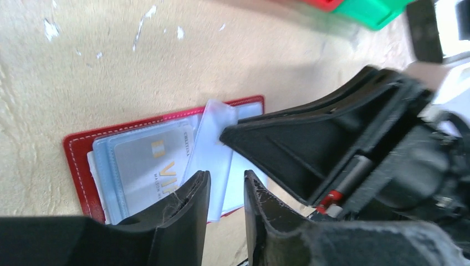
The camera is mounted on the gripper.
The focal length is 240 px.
<question>How far in front of the tool tip does the silver-grey credit card @ (147, 166) sit along the tool axis, ignoring sideways offset (inches)?</question>
<answer>0.3</answer>
<question>Distance between end-effector fingertips and the dark red card holder @ (75, 160) (inches)?</question>
<answer>3.4</answer>
<question>Which way should I jog the tool to line it up with the silver-grey credit card @ (147, 166), left or right?</question>
<answer>left</answer>
